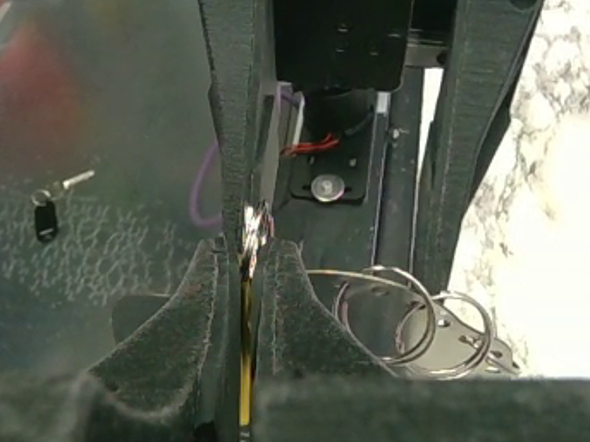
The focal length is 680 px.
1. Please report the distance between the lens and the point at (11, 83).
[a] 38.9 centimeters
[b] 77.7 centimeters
[b]
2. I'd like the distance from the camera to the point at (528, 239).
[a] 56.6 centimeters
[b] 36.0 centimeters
[a]
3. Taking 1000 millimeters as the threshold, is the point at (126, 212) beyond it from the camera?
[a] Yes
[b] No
[b]
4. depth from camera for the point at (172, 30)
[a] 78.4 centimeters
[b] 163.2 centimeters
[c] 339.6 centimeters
[a]
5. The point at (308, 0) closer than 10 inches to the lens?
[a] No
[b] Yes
[b]
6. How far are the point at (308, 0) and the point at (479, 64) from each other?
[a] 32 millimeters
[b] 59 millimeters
[b]
